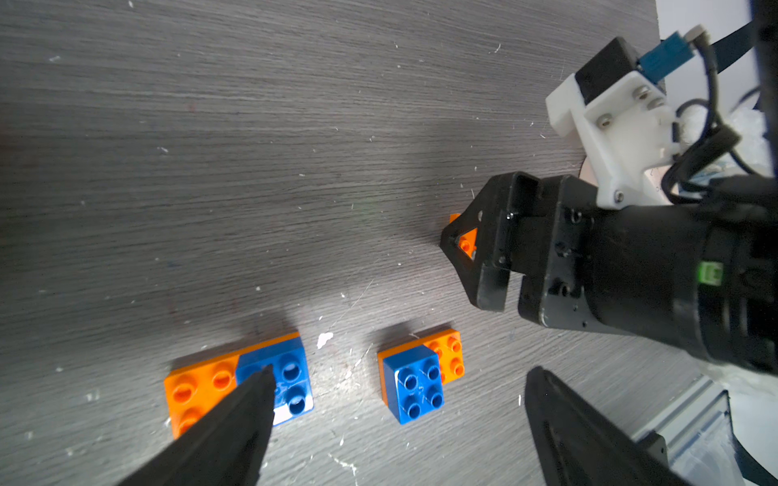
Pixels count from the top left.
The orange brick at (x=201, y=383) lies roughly 4.2 in from the fingertips.
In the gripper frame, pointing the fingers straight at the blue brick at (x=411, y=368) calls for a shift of 0.4 in right and 2.1 in down.
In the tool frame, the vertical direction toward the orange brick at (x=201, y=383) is down.
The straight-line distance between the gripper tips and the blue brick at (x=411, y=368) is 2.9 in.
